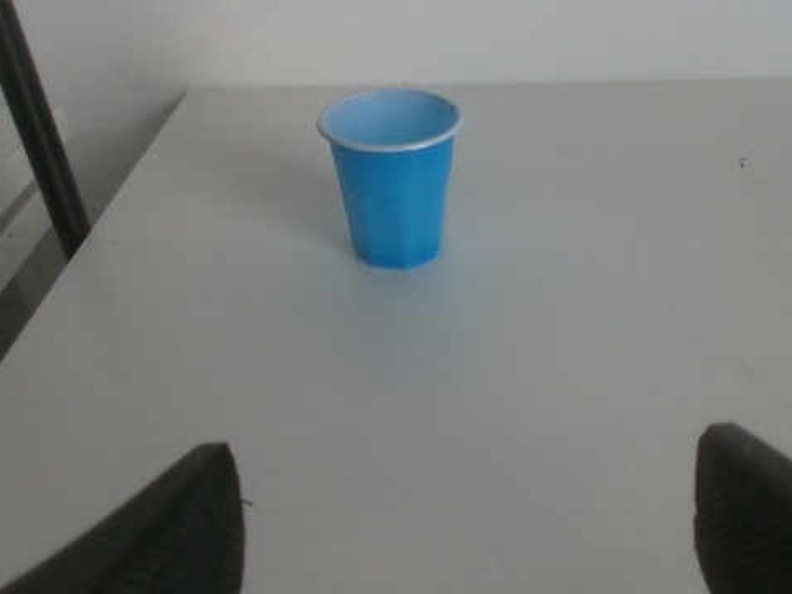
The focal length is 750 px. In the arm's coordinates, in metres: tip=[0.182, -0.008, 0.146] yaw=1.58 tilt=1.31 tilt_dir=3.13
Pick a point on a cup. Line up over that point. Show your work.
Cup: pixel (390, 129)
Going straight down, the gripper lands: below the picture
Error right in the picture ≈ -0.031 m
Error up in the picture ≈ 0.316 m
Picture right, in the arm's axes = (cos(yaw), sin(yaw)) = (cos(1.58), sin(1.58)) = (-0.009, 1.000)
Picture up, in the arm's axes = (-sin(yaw), cos(yaw)) = (-1.000, -0.009)
Move = error right × picture right + error up × picture up = -0.031 × (-0.009, 1.000) + 0.316 × (-1.000, -0.009) = (-0.316, -0.034) m
Goal = tip + move = (0.182, -0.008) + (-0.316, -0.034) = (-0.134, -0.042) m
Length of the move = √((-0.316)² + (-0.034)²) = 0.318 m
Already lined up (within 0.02 m)? 0.318 ≥ 0.02, so no
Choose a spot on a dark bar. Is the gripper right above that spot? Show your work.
Dark bar: pixel (23, 109)
Going straight down, the gripper lands: below the picture
Error right in the picture ≈ -0.223 m
Error up in the picture ≈ 0.303 m
Picture right, in the arm's axes = (cos(yaw), sin(yaw)) = (cos(1.58), sin(1.58)) = (-0.009, 1.000)
Picture up, in the arm's axes = (-sin(yaw), cos(yaw)) = (-1.000, -0.009)
Move = error right × picture right + error up × picture up = -0.223 × (-0.009, 1.000) + 0.303 × (-1.000, -0.009) = (-0.301, -0.226) m
Goal = tip + move = (0.182, -0.008) + (-0.301, -0.226) = (-0.119, -0.234) m
Length of the move = √((-0.301)² + (-0.226)²) = 0.376 m
Lined up (within 0.02 m)? 0.376 ≥ 0.02, so no
